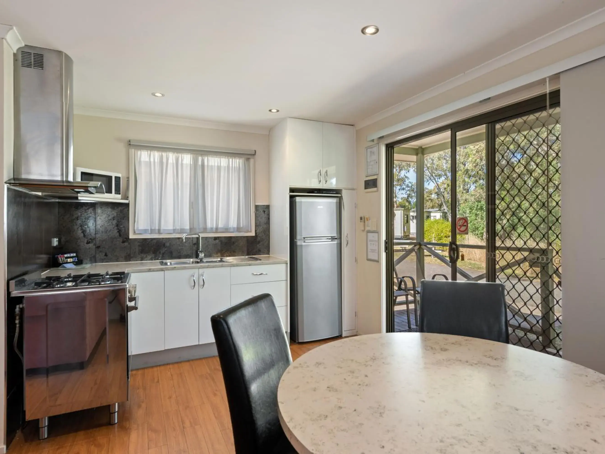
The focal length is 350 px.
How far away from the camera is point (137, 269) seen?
3.18 meters

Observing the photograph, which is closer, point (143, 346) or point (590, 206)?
point (590, 206)

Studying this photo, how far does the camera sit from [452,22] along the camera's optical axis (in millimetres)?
2001

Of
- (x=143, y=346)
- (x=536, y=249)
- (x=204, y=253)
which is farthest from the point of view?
(x=204, y=253)

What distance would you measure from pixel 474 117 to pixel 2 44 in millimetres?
3178

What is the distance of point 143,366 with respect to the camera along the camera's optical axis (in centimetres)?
333

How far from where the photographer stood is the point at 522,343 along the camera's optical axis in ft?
8.08

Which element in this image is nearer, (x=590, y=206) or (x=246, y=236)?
(x=590, y=206)

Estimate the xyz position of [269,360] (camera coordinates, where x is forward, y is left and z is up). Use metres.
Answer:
(1.36, 0.13, -0.51)

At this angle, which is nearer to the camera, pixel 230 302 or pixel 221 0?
pixel 221 0

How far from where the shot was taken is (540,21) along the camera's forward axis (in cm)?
197

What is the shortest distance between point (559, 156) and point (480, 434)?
203 cm

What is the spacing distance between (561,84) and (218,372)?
3.35 m

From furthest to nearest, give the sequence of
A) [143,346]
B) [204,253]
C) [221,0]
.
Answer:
[204,253]
[143,346]
[221,0]

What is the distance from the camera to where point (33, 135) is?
7.55ft

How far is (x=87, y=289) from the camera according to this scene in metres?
2.34

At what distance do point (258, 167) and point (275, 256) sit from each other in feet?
3.61

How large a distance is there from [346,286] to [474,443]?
3.29 meters

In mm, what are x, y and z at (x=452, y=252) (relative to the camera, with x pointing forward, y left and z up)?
(2967, -1283, -217)

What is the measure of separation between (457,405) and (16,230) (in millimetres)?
2660

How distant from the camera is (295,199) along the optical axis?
382 centimetres

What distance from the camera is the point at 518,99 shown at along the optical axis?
2.36 m

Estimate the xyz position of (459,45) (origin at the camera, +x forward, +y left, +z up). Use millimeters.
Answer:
(2254, -1021, 1182)
